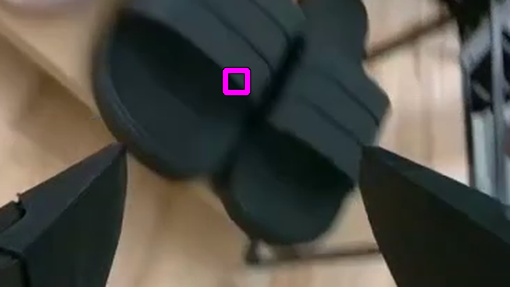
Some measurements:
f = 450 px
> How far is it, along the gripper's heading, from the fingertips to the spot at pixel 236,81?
About 14.6 cm
